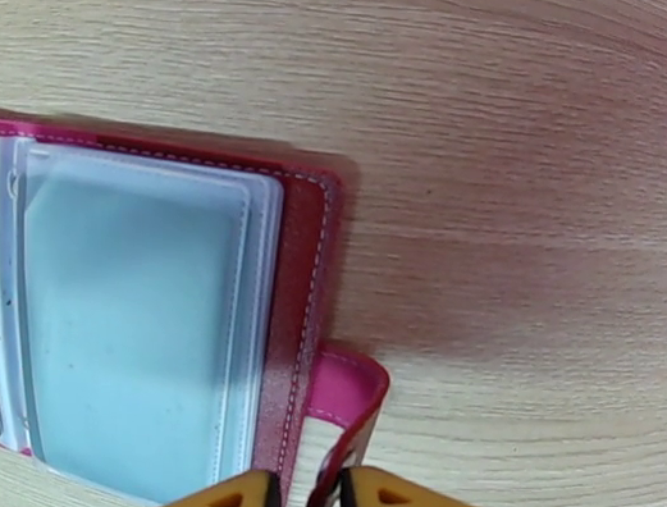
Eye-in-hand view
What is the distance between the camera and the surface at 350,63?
approximately 4 in
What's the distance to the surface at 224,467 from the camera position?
approximately 5 in
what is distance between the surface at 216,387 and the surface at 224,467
approximately 1 in
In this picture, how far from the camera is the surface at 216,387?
approximately 5 in
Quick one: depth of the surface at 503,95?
approximately 4 in
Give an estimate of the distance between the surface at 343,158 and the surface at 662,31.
approximately 3 in
